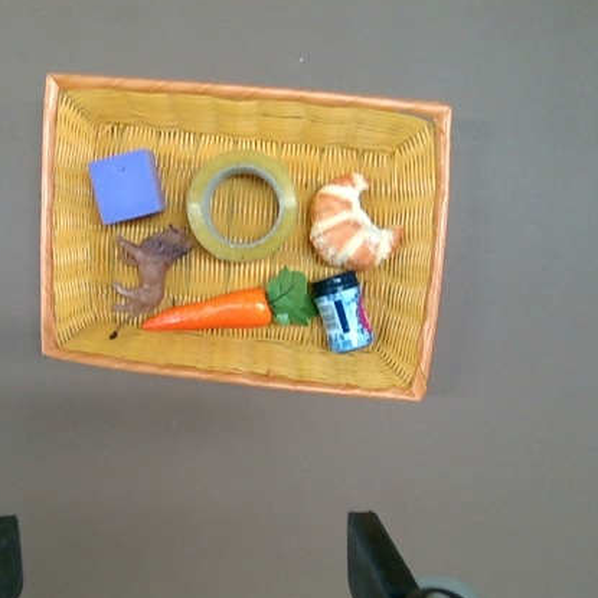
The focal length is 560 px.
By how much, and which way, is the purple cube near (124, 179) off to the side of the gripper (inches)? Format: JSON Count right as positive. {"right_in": -3.3}
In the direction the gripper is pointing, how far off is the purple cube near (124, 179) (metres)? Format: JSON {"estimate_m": 0.412}
